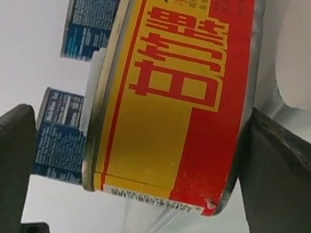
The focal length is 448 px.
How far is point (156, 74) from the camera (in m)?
0.124
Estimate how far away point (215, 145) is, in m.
0.121
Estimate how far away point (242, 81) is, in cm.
12.5
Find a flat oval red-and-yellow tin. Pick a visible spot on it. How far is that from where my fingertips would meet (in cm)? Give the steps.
Where the fingertips would meet: pixel (134, 112), depth ≈ 14.9 cm
Flat oval red-and-yellow tin: pixel (176, 56), depth ≈ 12.7 cm
Forward = object depth − fingertip depth = 12.7 − 14.9 = -2.2 cm
Right of the fingertips ≈ 1.2 cm
Down from the fingertips ≈ -1.8 cm
Straight-line distance = √(forward² + right² + down²) = √((-2.2)² + 1.2² + (-1.8)²) = 3.1 cm
